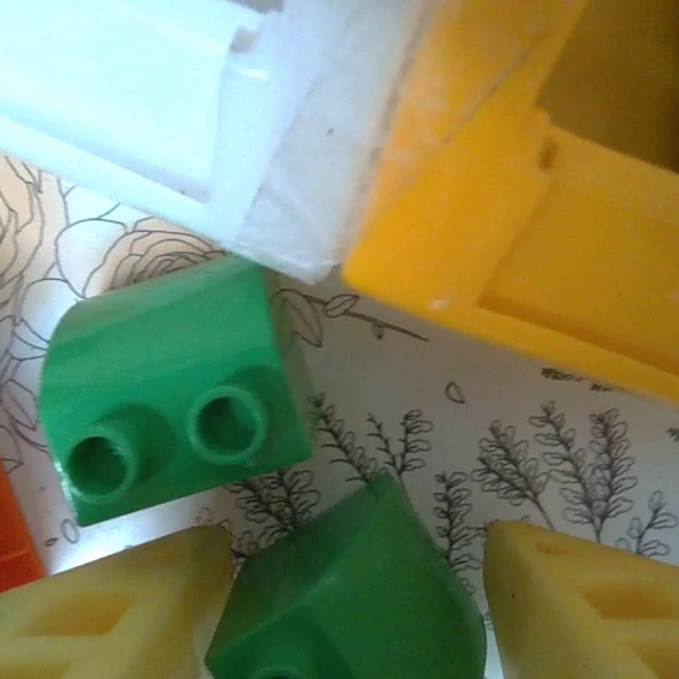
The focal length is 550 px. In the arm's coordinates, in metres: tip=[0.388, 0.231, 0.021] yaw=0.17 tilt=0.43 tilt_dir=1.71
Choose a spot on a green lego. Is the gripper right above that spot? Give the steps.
Green lego: at (337, 563)
Spot straight below the gripper: (359, 549)
Error right in the picture ~ -0.003 m
Error up in the picture ~ 0.006 m (as if seen from straight overhead; perspective puts the point's pixel below the landing spot)
Picture right, in the arm's axes = (cos(yaw), sin(yaw)) = (cos(0.17), sin(0.17)) = (0.986, 0.169)
Picture up, in the arm's axes = (-sin(yaw), cos(yaw)) = (-0.169, 0.986)
Move = error right * picture right + error up * picture up = -0.003 * (0.986, 0.169) + 0.006 * (-0.169, 0.986) = (-0.004, 0.005) m
Target = tip + move = (0.388, 0.231) + (-0.004, 0.005) = (0.384, 0.236) m
Length of the move = sqrt((-0.004)**2 + 0.005**2) = 0.006 m
Lined up (within 0.02 m)? 0.006 < 0.02, so yes
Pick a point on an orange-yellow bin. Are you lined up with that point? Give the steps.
Orange-yellow bin: at (560, 212)
Spot straight below the gripper: (359, 549)
Error right in the picture ~ 0.019 m
Error up in the picture ~ 0.047 m
Picture right, in the arm's axes = (cos(yaw), sin(yaw)) = (cos(0.17), sin(0.17)) = (0.986, 0.169)
Picture up, in the arm's axes = (-sin(yaw), cos(yaw)) = (-0.169, 0.986)
Move = error right * picture right + error up * picture up = 0.019 * (0.986, 0.169) + 0.047 * (-0.169, 0.986) = (0.011, 0.050) m
Target = tip + move = (0.388, 0.231) + (0.011, 0.050) = (0.399, 0.281) m
Length of the move = sqrt(0.011**2 + 0.050**2) = 0.051 m
Lined up (within 0.02 m)? 0.051 >= 0.02, so no
